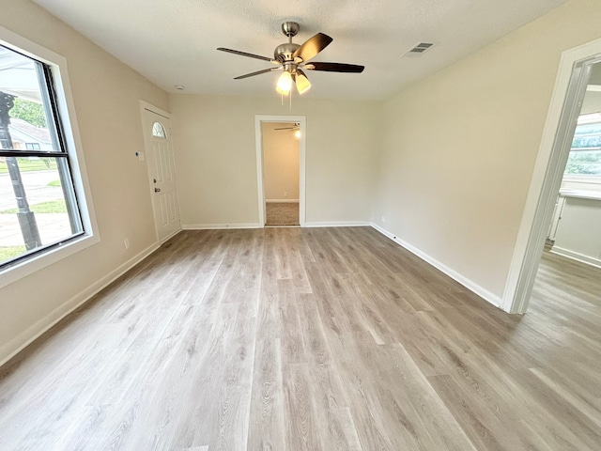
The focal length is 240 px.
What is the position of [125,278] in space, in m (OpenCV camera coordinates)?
(-2.08, 0.63, 2.86)

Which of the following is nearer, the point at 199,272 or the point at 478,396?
the point at 478,396

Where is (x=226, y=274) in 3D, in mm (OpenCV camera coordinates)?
(-922, 616, 3002)

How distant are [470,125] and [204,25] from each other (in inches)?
114

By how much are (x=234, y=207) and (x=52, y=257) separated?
3.13 m

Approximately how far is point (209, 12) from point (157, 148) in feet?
8.44

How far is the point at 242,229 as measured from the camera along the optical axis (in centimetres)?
502

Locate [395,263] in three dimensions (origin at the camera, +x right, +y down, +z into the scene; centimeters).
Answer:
(135, 54, 340)

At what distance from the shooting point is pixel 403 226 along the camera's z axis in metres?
4.14

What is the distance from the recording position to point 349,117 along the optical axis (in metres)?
4.85

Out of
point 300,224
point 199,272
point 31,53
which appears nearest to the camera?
point 31,53

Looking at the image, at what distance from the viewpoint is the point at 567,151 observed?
192cm

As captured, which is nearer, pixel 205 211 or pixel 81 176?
pixel 81 176

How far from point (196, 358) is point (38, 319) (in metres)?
1.39

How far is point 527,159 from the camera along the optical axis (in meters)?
2.09

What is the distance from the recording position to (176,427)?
1.25 meters

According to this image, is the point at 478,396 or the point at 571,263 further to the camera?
the point at 571,263

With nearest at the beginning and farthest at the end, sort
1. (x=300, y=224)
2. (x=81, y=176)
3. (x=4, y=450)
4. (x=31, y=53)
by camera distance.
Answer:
(x=4, y=450)
(x=31, y=53)
(x=81, y=176)
(x=300, y=224)

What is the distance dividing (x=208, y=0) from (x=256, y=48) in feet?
2.70

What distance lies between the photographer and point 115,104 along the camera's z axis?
2900 millimetres

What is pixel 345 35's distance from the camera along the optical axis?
92.5 inches

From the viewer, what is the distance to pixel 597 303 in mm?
2391

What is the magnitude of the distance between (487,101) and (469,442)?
287 centimetres
